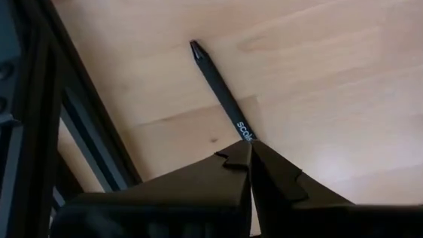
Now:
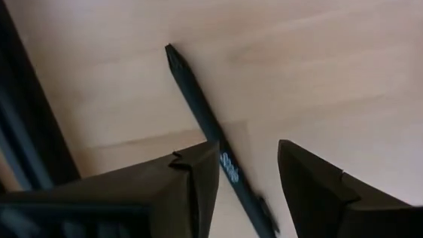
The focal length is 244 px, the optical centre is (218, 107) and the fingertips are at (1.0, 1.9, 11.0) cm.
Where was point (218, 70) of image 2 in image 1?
[232, 57]
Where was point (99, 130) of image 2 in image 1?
[140, 112]
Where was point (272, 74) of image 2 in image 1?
[273, 58]
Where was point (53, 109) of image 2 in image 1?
[102, 99]
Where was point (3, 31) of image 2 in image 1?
[63, 40]
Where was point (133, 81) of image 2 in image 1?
[165, 71]
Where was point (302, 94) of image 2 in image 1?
[297, 71]
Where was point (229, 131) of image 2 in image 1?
[243, 104]
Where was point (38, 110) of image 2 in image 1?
[92, 101]
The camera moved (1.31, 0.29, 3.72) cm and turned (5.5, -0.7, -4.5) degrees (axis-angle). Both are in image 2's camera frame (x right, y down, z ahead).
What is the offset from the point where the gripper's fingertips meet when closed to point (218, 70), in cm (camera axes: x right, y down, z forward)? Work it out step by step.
Same point in image 1: (232, 57)
Lens distortion: small
With the camera's turn undone = (232, 57) rotated by (-5.5, 0.7, 4.5) degrees = (238, 82)
Shift in x = 238 - 218 = 20 px
Pixels from centre = 238 - 218 = 20 px
Depth = (focal length · move right - pixels from centre · move ahead) / shift = (244 · 1.31 - 20 · 3.72) / 20 = (319.64 - 74.4) / 20 = 245.24 / 20 = 12.3 cm
Right of the camera = (x - centre x) · depth / focal length = (218 - 218) · 12.3 / 244 = 0.0 cm
Down from the camera = (y - centre y) · depth / focal length = (70 - 107) · 12.3 / 244 = -1.9 cm
Offset = (right, down, depth) - fingertips = (0.0, -1.9, 12.3) - (1.0, 1.9, 11.0) = (-1.0, -3.8, 1.3) cm
Between the fingers? no
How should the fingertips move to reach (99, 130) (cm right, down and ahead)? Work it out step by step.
Same point in image 1: (140, 112)
Lens distortion: small
With the camera's turn undone = (140, 112) rotated by (-5.5, 0.7, 4.5) degrees = (142, 129)
Shift in x = 142 - 99 = 43 px
Pixels from centre = 142 - 218 = -76 px
Depth = (focal length · move right - pixels from centre · move ahead) / shift = (244 · 1.31 - (-76) · 3.72) / 43 = (319.64 - (-282.72)) / 43 = 602.36 / 43 = 14.0 cm
Right of the camera = (x - centre x) · depth / focal length = (99 - 218) · 14.0 / 244 = -6.8 cm
Down from the camera = (y - centre y) · depth / focal length = (130 - 107) · 14.0 / 244 = 1.3 cm
Offset = (right, down, depth) - fingertips = (-6.8, 1.3, 14.0) - (1.0, 1.9, 11.0) = (-7.8, -0.6, 3.0) cm
Between the fingers? no
